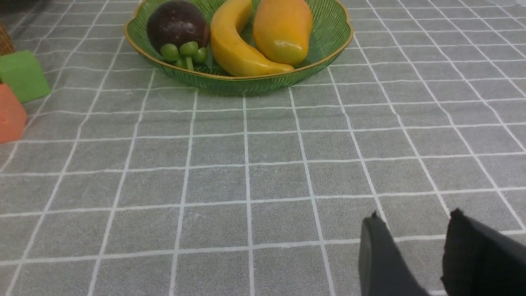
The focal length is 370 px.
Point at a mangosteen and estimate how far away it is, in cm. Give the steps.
Pixel: (178, 27)
Endpoints: (146, 29), (206, 21)
Apparent size = √((206 − 146)² + (29 − 21)²) = 61 px
True size ≈ 6.0 cm
Depth = focal length × true size ÷ apparent size = 370 × 6.0 ÷ 61 = 36.4 cm
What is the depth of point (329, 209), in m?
0.267
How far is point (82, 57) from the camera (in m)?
0.423
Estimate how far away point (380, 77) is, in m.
0.400
